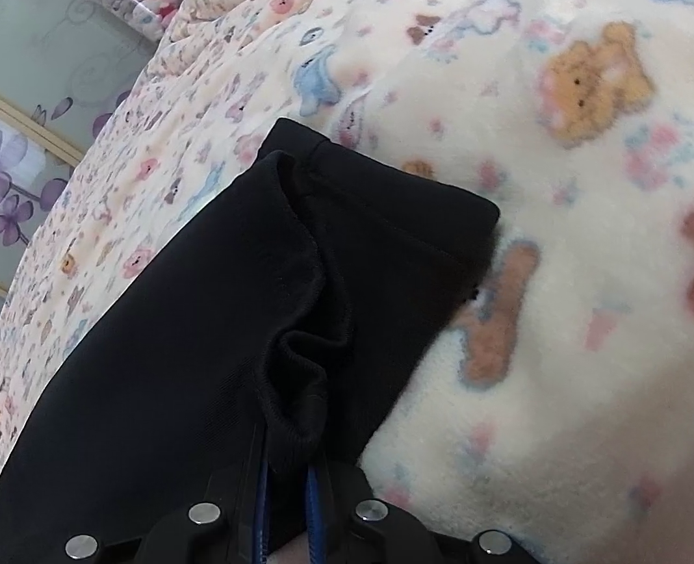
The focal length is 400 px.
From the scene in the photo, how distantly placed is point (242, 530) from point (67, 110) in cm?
221.4

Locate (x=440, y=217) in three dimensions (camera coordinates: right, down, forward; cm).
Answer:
(2.6, -1.8, 10.8)

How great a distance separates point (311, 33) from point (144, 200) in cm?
20.3

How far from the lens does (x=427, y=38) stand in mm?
144

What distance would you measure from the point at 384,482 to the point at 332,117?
0.15m

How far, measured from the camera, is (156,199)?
11.41 inches

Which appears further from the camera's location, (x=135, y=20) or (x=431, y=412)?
(x=135, y=20)

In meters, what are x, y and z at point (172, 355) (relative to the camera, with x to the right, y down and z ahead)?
(-0.066, 0.027, 0.141)

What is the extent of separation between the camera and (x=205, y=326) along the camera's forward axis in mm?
140

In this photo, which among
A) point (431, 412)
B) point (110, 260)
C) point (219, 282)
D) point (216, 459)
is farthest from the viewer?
point (110, 260)

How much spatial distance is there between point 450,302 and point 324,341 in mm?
39

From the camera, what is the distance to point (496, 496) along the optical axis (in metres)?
0.07

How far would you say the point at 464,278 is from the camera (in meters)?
0.10

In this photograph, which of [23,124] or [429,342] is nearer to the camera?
[429,342]

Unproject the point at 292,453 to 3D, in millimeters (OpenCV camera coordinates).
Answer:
(-13, 43, 94)

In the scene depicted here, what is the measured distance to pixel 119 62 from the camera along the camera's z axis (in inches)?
63.01

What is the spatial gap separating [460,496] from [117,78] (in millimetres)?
2248

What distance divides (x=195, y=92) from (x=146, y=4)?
5.303 ft

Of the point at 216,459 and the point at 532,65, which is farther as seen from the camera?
the point at 216,459

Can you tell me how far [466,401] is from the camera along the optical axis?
0.09m

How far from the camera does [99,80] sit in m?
1.57

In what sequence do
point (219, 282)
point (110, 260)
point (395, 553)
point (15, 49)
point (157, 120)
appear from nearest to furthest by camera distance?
1. point (395, 553)
2. point (219, 282)
3. point (110, 260)
4. point (157, 120)
5. point (15, 49)

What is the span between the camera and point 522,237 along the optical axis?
0.09 metres
